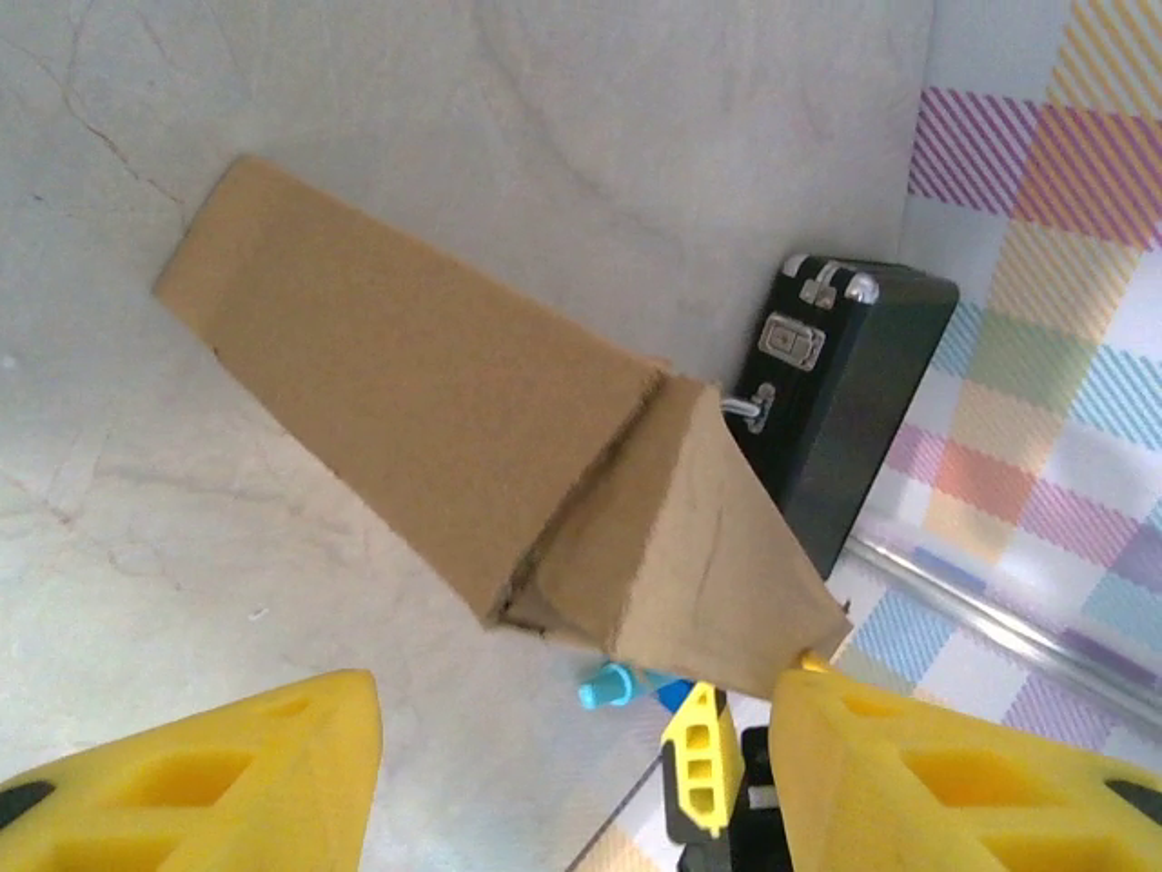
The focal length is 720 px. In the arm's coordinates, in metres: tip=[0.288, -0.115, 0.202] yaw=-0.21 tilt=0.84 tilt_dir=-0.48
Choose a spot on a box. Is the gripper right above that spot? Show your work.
Box: pixel (418, 400)
Where the gripper would land: (76, 290)
Offset right in the image ~ 0.028 m
Offset up in the image ~ 0.004 m
Image right, in the arm's axes = (cos(yaw), sin(yaw)) = (cos(-0.21), sin(-0.21)) = (0.978, -0.208)
Image up, in the arm's axes = (-sin(yaw), cos(yaw)) = (0.208, 0.978)
Move = offset right * image right + offset up * image up = 0.028 * (0.978, -0.208) + 0.004 * (0.208, 0.978) = (0.028, -0.002) m
Goal = tip + move = (0.288, -0.115) + (0.028, -0.002) = (0.316, -0.117) m
Distance to move = sqrt(0.028**2 + (-0.002)**2) = 0.028 m
Lined up (within 0.02 m)? 0.028 >= 0.02, so no
